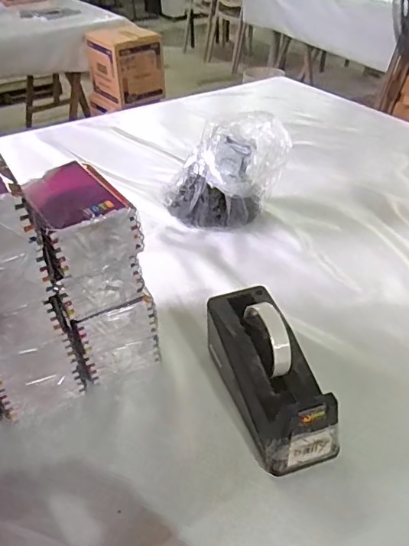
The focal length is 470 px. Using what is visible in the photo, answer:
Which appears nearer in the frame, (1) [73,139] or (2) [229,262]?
(2) [229,262]

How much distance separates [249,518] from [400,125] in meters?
1.099

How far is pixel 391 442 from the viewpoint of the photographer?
0.495 m

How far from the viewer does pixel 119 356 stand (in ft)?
1.858

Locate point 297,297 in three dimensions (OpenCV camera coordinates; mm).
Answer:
(137, 37, 699)

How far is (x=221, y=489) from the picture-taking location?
46.3cm

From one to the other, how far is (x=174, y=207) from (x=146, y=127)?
0.623m

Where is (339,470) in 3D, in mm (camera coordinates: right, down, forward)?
(139, 205, 473)

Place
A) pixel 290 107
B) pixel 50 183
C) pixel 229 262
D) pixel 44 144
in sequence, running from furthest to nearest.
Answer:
pixel 290 107, pixel 44 144, pixel 229 262, pixel 50 183

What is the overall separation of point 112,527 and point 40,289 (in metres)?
0.240

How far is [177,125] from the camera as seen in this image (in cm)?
140.0

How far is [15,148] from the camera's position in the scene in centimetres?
114.9

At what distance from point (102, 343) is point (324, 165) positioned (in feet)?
2.470

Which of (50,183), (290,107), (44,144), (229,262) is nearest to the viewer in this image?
(50,183)

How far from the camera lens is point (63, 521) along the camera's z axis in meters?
0.440

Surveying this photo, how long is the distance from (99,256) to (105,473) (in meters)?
0.228

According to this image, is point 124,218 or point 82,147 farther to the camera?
point 82,147

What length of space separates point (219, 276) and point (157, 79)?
1.833 m

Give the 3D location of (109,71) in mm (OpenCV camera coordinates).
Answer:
(-426, -894, 2174)

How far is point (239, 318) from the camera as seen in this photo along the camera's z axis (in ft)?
1.765

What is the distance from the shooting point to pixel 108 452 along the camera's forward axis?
0.503m

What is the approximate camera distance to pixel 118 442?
1.683ft

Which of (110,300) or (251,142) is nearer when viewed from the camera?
(110,300)
